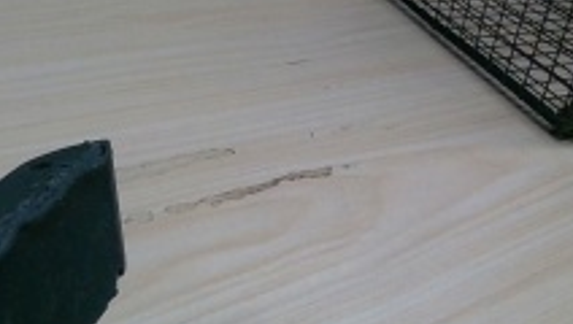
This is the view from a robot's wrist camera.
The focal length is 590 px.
[request] Camera-to-point 374,12 range?
A: 179 mm
B: 351 mm
C: 91 mm
[reply] B
[request] Compare the depth of point 22,317 and point 252,106. Which is farther?
A: point 22,317
B: point 252,106
[reply] B
[request] What distance separates point 241,103 from the camera?
A: 451 mm
B: 263 mm
[reply] B
[request] Who is nearer to the camera, point 255,317 or point 314,117?
A: point 255,317
B: point 314,117
[reply] A
[request] Is the separation between point 495,260 and the camera under 380 mm?
A: No
B: Yes
[reply] B
[request] Q: distance between point 241,103 and point 314,117?
A: 16 mm
B: 33 mm
[reply] B
